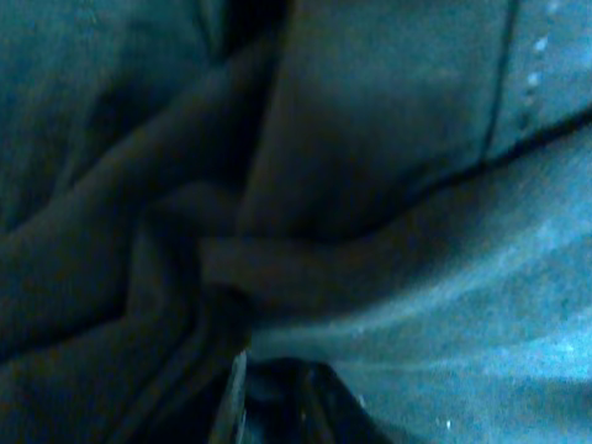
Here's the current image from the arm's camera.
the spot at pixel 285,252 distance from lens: 9.9 cm.
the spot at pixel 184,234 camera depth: 10.5 cm.
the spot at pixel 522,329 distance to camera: 10.7 cm.
